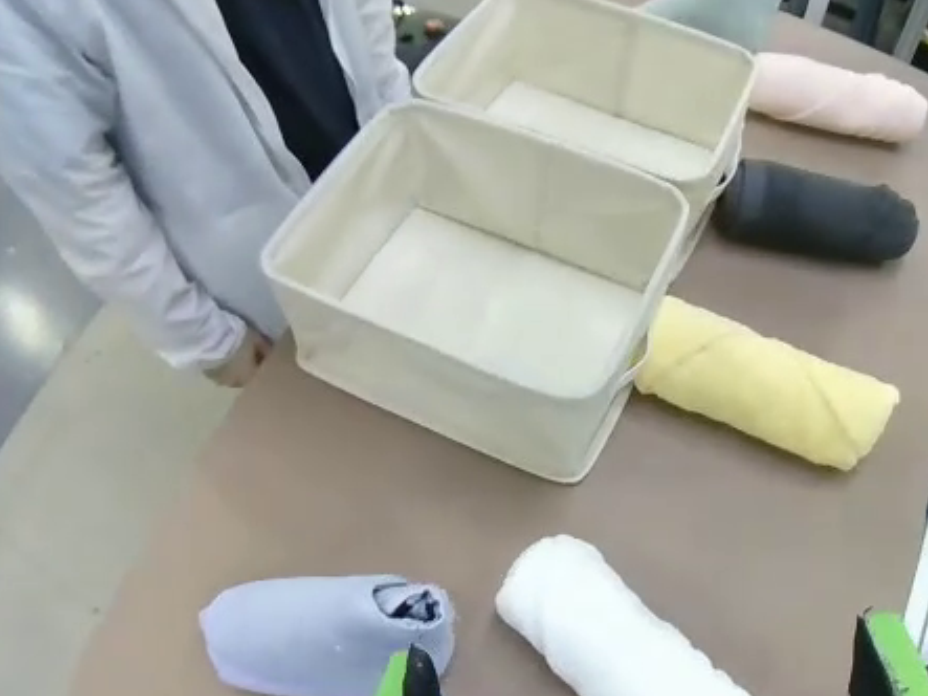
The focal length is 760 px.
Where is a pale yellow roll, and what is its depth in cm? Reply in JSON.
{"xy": [711, 367], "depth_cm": 59.8}
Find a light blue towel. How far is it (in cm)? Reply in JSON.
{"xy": [311, 640], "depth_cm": 44.0}
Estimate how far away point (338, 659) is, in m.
0.443
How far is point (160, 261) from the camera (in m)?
0.677
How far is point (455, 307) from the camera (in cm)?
67.6
